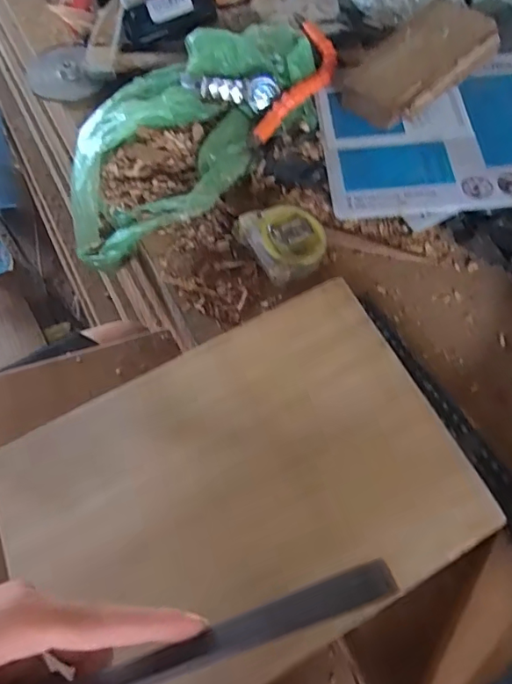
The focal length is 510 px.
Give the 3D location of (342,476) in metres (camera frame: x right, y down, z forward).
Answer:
(0.054, 0.083, 0.329)

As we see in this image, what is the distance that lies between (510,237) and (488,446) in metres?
0.227

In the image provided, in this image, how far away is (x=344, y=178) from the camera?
48.3 cm

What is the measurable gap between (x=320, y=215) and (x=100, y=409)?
0.892 feet

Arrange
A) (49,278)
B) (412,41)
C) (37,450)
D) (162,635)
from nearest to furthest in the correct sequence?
(162,635)
(37,450)
(412,41)
(49,278)

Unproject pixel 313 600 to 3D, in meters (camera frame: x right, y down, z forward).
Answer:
(0.029, 0.127, 0.267)

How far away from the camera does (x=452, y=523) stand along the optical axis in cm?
31.2

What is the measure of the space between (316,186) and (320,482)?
28.4cm

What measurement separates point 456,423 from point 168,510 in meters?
0.208

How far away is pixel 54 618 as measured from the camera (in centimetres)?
23.6

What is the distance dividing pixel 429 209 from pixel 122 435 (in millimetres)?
337

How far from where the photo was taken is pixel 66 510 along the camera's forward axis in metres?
0.344

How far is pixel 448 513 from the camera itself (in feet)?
1.031

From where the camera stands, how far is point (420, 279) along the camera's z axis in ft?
1.555

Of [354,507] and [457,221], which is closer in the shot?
[354,507]

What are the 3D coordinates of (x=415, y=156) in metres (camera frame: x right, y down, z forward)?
(0.160, -0.186, 0.492)

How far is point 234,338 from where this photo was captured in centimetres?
37.3

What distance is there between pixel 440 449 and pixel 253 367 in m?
0.132

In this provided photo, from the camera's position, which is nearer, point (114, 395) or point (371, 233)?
point (114, 395)

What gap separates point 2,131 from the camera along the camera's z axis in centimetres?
125.1

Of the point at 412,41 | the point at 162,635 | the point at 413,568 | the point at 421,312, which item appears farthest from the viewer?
the point at 412,41

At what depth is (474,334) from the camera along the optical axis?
44.8 centimetres
